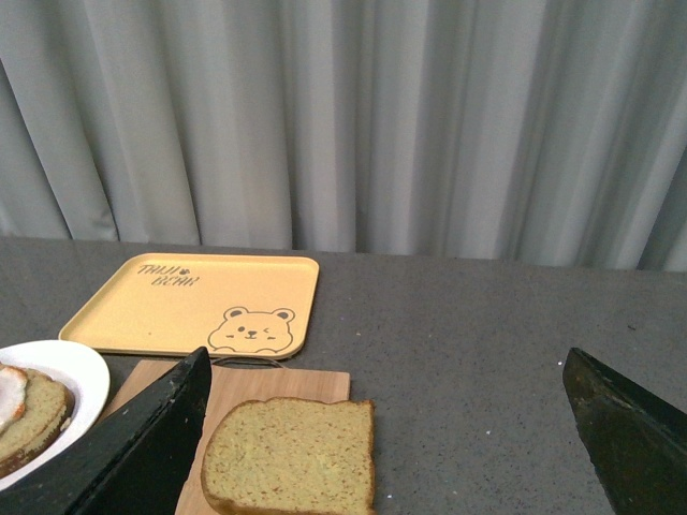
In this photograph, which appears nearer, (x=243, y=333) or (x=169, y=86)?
(x=243, y=333)

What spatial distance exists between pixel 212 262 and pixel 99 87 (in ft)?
1.005

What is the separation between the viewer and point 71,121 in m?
0.655

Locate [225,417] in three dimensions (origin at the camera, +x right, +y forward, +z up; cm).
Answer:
(-11.1, 40.1, -14.6)

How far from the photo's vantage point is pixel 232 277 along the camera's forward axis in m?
0.664

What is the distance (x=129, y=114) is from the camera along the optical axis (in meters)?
0.613

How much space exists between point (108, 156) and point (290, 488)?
604 millimetres

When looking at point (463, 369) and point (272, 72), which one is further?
point (272, 72)

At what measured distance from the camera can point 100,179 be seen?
2.373 feet

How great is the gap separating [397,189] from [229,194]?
275mm

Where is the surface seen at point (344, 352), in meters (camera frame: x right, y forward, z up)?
(0.000, 0.519, -0.109)

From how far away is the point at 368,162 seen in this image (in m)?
0.698

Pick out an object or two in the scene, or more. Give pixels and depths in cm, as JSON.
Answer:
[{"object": "grey desk", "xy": [472, 334], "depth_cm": 54.8}, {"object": "yellow rectangular bear-printed tray", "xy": [162, 306], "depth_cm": 59.8}, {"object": "pale wooden cutting board", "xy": [281, 382], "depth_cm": 46.0}]

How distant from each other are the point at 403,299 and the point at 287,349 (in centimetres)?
18.9

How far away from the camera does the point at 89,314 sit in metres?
0.582

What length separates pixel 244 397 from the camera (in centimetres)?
44.2

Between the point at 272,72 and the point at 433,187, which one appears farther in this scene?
the point at 433,187

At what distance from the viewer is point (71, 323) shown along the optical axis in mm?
552
